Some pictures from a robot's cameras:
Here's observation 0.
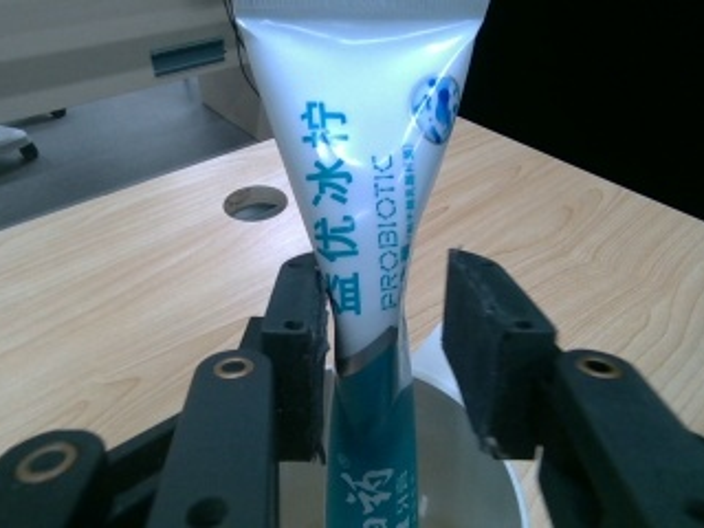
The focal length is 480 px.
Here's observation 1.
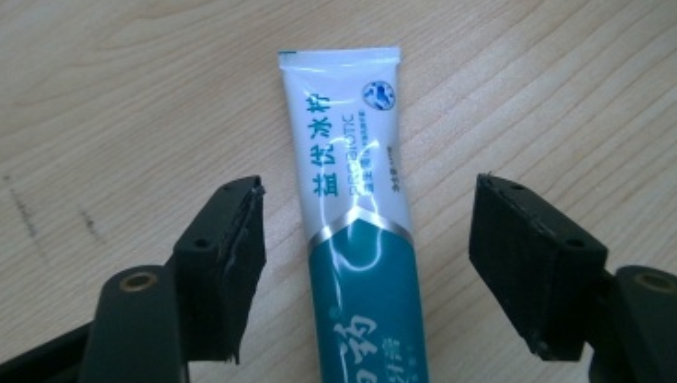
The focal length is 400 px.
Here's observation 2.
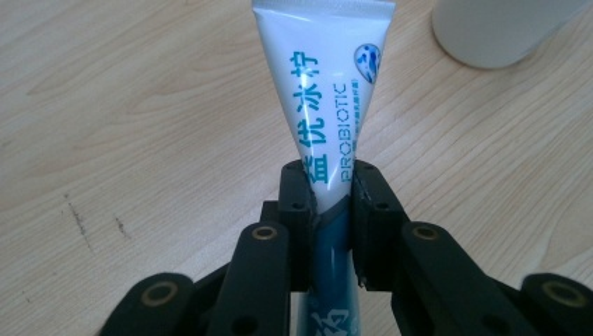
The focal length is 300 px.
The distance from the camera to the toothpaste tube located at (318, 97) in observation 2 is 81 millimetres.
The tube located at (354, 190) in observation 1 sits 132 millimetres from the camera.
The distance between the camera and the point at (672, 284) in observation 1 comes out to 66 millimetres.
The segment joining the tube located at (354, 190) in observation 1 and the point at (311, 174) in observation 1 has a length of 15 millimetres.
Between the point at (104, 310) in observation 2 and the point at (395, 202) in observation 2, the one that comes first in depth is the point at (395, 202) in observation 2.
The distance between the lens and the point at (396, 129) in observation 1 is 141 millimetres.
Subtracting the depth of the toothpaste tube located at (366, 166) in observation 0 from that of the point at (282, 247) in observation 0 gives 249 millimetres.
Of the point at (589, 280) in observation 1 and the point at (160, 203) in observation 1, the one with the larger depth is the point at (160, 203) in observation 1.
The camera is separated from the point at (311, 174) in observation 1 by 135 millimetres.
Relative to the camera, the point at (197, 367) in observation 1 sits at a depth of 142 millimetres.
